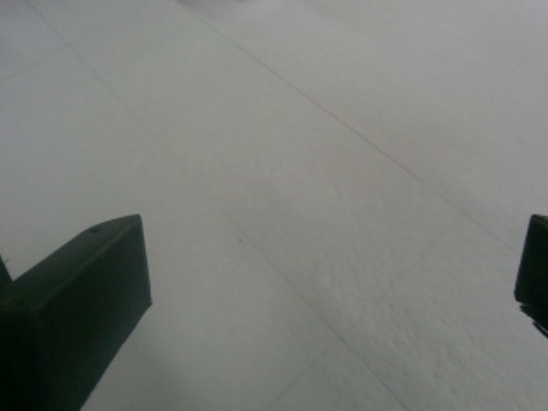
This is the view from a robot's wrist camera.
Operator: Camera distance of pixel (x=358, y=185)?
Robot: 207 millimeters.
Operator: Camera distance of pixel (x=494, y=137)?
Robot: 209 millimeters.
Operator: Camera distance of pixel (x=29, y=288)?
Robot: 63 millimeters.
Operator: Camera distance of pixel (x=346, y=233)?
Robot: 195 millimeters.
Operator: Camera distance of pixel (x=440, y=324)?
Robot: 166 millimeters.
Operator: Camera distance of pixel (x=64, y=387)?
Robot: 63 millimeters.
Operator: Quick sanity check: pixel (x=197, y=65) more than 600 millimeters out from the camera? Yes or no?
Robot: No.
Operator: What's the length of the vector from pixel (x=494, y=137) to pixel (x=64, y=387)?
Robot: 230 millimeters.
